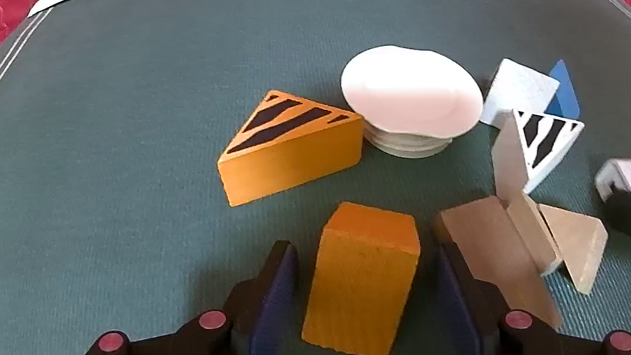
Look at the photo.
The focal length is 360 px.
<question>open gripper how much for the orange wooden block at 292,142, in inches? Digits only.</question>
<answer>2.1</answer>
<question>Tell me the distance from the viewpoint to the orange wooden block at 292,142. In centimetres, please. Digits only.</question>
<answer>12.8</answer>
